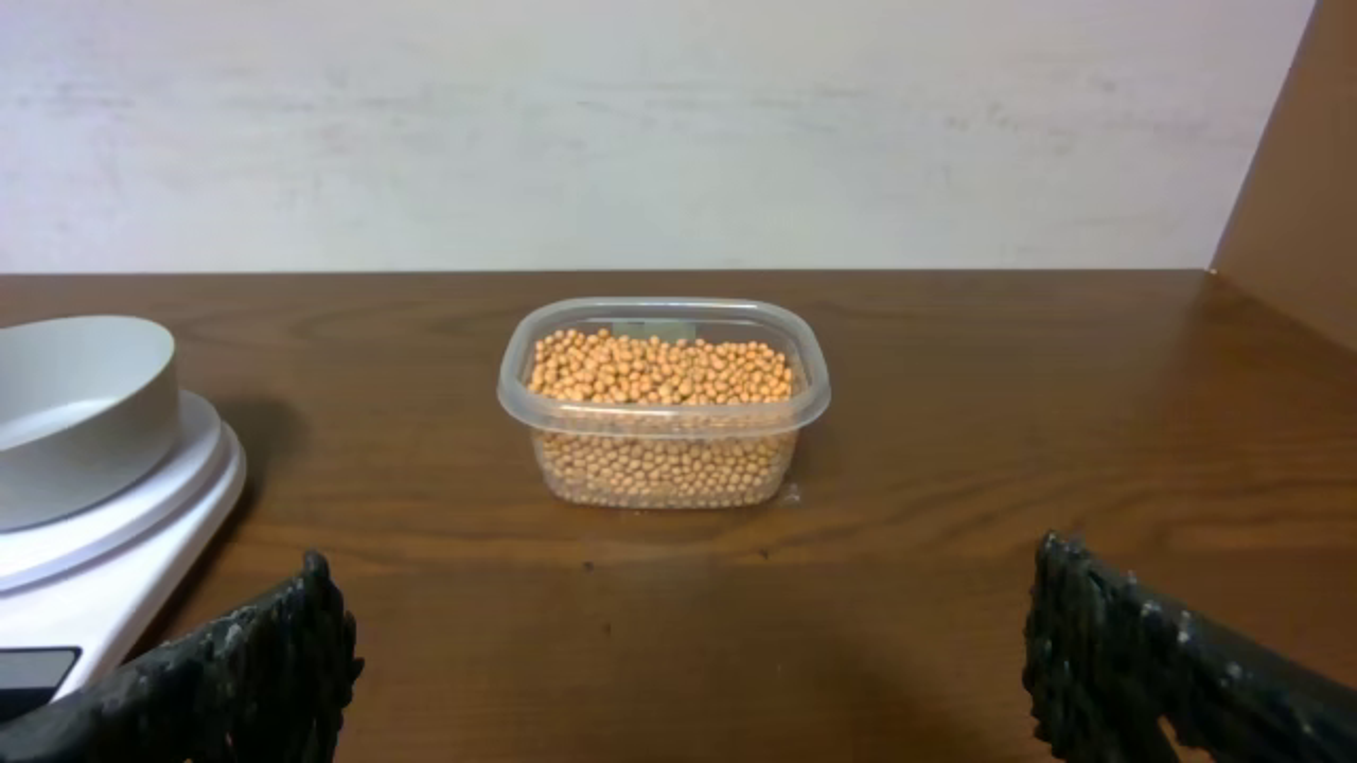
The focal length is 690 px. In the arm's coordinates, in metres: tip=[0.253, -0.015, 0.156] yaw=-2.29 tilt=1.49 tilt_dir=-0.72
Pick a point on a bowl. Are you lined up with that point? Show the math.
Bowl: pixel (87, 367)
Where the gripper would land, going straight down: below the image
Gap right in the image ~ -0.278 m
Gap up in the image ~ 0.218 m
Image right, in the arm's axes = (cos(yaw), sin(yaw)) = (cos(-2.29), sin(-2.29)) = (-0.659, -0.752)
Image up, in the arm's axes = (-sin(yaw), cos(yaw)) = (0.752, -0.659)
Move = gap right * image right + gap up * image up = -0.278 * (-0.659, -0.752) + 0.218 * (0.752, -0.659) = (0.347, 0.065) m
Target = tip + move = (0.253, -0.015) + (0.347, 0.065) = (0.600, 0.050) m
Length of the move = sqrt(0.347**2 + 0.065**2) = 0.353 m
Lined up (within 0.02 m)? 0.353 >= 0.02, so no
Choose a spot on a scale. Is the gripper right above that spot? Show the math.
Scale: pixel (96, 564)
Where the gripper would land, going straight down: below the image
Gap right in the image ~ -0.233 m
Gap up in the image ~ 0.137 m
Image right, in the arm's axes = (cos(yaw), sin(yaw)) = (cos(-2.29), sin(-2.29)) = (-0.659, -0.752)
Image up, in the arm's axes = (-sin(yaw), cos(yaw)) = (0.752, -0.659)
Move = gap right * image right + gap up * image up = -0.233 * (-0.659, -0.752) + 0.137 * (0.752, -0.659) = (0.257, 0.085) m
Target = tip + move = (0.253, -0.015) + (0.257, 0.085) = (0.510, 0.070) m
Length of the move = sqrt(0.257**2 + 0.085**2) = 0.271 m
Lined up (within 0.02 m)? 0.271 >= 0.02, so no
